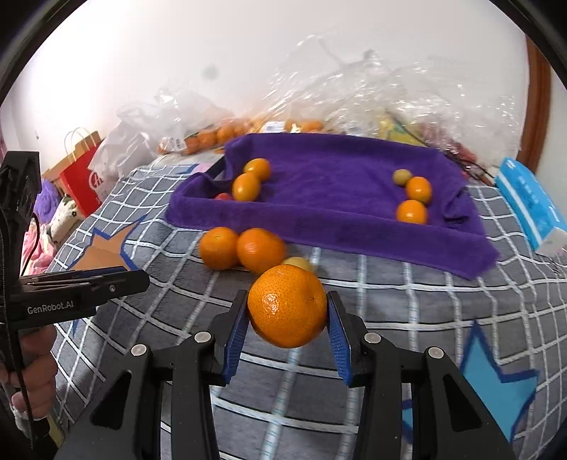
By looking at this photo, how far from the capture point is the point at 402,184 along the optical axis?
0.248m

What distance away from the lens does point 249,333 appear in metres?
0.148

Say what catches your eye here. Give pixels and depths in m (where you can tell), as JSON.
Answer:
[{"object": "purple towel-lined tray", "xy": [336, 219], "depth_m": 0.178}, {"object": "blue tissue pack", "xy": [527, 205]}, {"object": "red paper bag", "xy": [83, 169]}, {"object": "small yellow fruit", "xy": [299, 263]}]

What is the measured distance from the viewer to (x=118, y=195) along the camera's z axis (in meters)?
0.345

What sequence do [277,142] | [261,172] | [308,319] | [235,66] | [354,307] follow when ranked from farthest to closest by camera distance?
[235,66], [277,142], [261,172], [354,307], [308,319]

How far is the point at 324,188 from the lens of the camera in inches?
10.37

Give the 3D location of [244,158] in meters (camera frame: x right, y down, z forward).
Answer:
(-0.068, -0.132, 0.327)

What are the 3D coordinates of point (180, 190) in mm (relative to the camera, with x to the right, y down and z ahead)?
(-127, -60, 233)

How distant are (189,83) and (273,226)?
52.3 cm

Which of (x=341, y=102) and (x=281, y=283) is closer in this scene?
(x=281, y=283)

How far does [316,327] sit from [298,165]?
0.266m

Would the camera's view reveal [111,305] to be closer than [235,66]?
Yes

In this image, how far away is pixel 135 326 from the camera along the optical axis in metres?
0.145

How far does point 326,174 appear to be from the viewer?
28.7 centimetres

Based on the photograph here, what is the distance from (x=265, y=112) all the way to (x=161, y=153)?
0.286m

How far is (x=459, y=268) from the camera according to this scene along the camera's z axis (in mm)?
153

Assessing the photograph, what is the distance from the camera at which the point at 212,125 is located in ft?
1.358

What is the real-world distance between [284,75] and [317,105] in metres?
0.092
